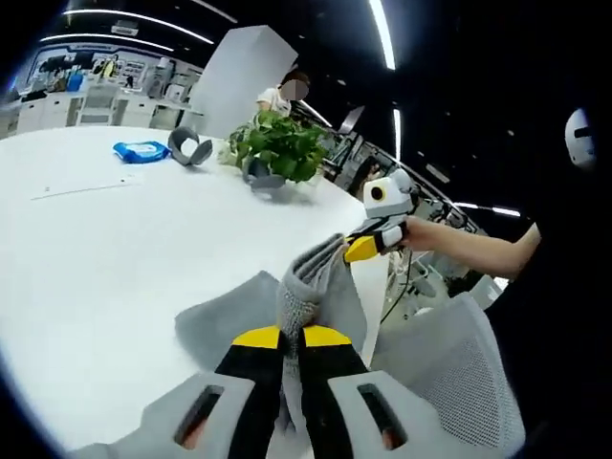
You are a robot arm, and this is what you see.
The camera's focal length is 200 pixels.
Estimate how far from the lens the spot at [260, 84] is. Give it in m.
2.7
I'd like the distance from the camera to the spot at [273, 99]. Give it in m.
1.4
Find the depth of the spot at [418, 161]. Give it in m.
4.4
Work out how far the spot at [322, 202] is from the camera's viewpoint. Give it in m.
1.0
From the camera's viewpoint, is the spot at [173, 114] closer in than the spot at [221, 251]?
no
